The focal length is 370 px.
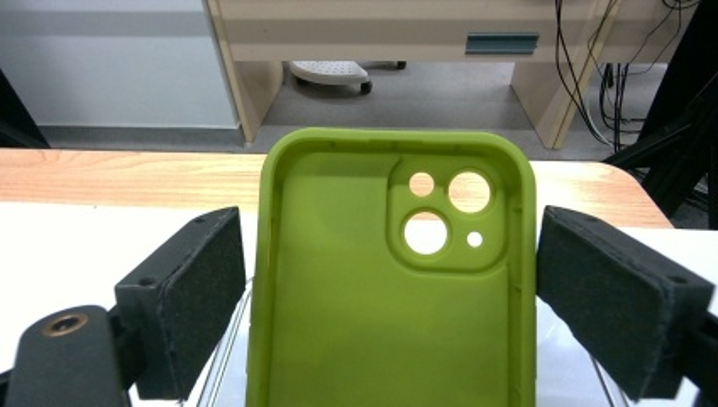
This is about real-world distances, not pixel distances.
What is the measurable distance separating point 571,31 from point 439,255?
4.209 feet

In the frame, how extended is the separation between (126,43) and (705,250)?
149.8cm

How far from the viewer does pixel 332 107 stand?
5.554ft

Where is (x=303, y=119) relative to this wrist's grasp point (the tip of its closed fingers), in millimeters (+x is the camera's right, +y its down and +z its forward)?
(-246, -373, 1502)

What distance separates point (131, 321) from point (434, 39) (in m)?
1.248

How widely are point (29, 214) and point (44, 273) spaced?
2.64 inches

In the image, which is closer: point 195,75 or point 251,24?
point 251,24

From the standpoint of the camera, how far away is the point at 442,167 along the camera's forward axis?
0.108m

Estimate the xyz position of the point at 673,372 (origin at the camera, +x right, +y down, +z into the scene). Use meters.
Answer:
(0.054, 0.029, 0.062)

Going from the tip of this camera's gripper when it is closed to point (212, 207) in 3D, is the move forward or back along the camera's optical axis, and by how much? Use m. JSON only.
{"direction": "forward", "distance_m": 0.163}

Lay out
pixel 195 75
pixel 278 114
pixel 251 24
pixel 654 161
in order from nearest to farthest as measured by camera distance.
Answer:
pixel 654 161 < pixel 251 24 < pixel 195 75 < pixel 278 114

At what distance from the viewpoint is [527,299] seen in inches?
3.24

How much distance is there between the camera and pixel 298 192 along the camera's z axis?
110 millimetres

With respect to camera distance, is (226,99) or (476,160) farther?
(226,99)

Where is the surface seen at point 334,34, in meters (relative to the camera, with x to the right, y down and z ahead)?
(-0.076, -0.538, 1.173)

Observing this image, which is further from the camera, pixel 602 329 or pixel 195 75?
pixel 195 75

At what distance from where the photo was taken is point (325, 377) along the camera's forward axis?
0.103 meters

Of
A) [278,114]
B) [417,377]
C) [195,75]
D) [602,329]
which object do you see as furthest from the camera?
[278,114]

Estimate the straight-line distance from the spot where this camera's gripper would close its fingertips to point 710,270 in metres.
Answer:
0.202

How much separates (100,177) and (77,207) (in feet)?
0.232

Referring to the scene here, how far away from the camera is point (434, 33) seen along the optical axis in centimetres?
114.2

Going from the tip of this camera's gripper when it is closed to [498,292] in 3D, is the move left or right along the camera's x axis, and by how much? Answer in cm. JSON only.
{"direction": "right", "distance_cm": 3.1}

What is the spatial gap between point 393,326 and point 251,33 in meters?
1.289

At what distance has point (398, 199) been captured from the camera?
11.0 cm

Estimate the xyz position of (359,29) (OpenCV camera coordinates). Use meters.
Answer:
(0.005, -0.547, 1.158)

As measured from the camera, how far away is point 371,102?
1709 millimetres

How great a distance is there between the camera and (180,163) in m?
0.321
